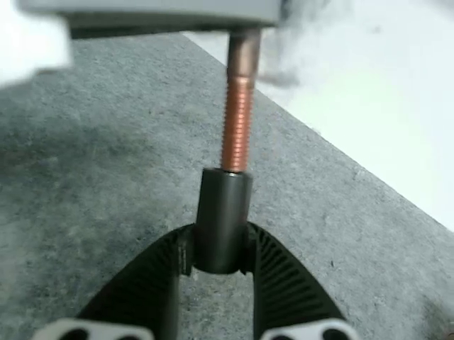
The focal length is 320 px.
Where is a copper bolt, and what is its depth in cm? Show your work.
Pixel: (245, 42)
Endpoints: (234, 171), (245, 29)
Apparent span = sqrt((245 - 234)^2 + (171 - 29)^2) = 142 px
Real span ≈ 5.0 cm
Depth = focal length * real span / apparent span = 320 * 5.0 / 142 = 11.3 cm
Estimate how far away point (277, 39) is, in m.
0.470
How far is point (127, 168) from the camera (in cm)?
27.3
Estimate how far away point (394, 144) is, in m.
0.418
